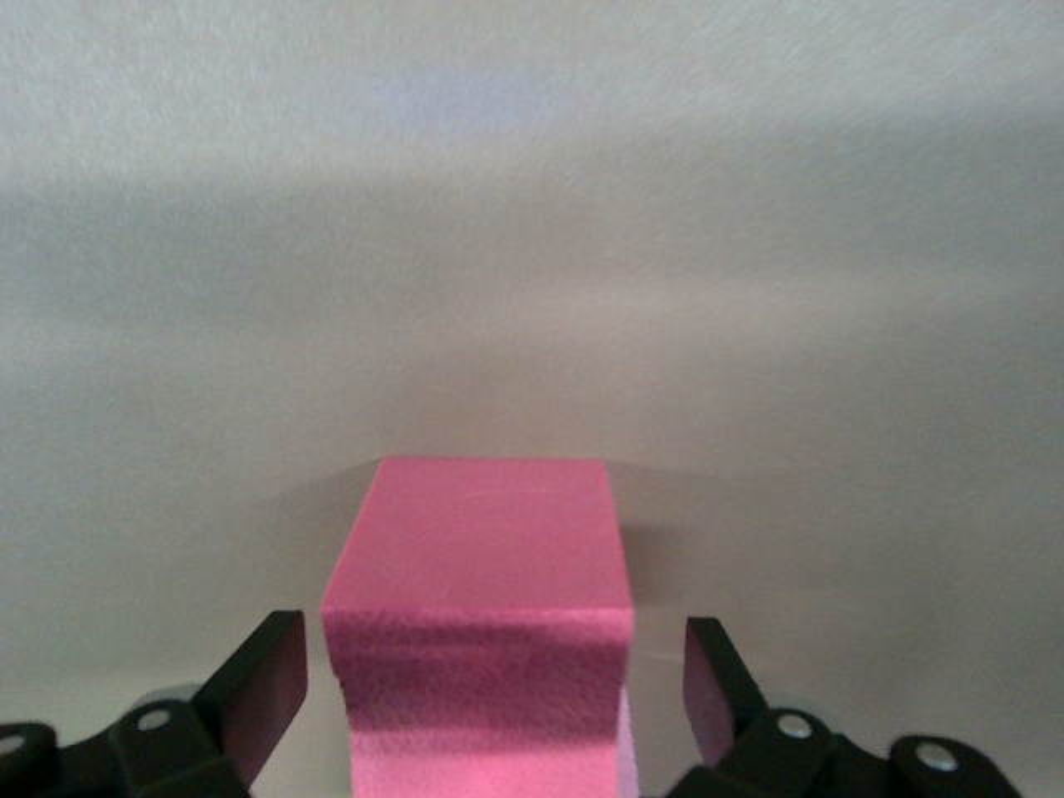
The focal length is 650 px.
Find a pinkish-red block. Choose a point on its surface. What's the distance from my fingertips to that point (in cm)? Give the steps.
Where the fingertips would meet: at (496, 649), depth: about 16.4 cm
Pinkish-red block: at (477, 602), depth: about 12.1 cm
Ahead = object depth - fingertip depth = 12.1 - 16.4 = -4.3 cm
Right of the fingertips: about -0.1 cm
Down from the fingertips: about -2.5 cm
Total distance = sqrt(ahead^2 + right^2 + down^2) = sqrt((-4.3)^2 + (-0.1)^2 + (-2.5)^2) = 5.0 cm
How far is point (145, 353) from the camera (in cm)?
16.0
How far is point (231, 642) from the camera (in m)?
0.199
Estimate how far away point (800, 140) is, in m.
0.137
